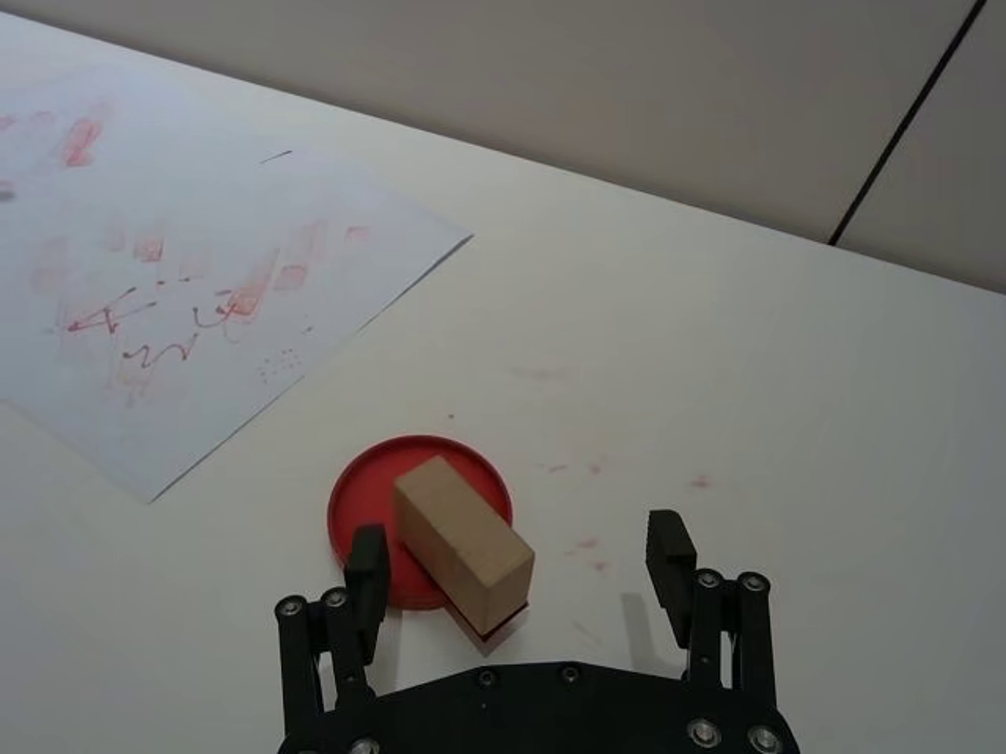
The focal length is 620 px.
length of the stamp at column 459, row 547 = 0.057 meters
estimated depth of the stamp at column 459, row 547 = 0.180 meters
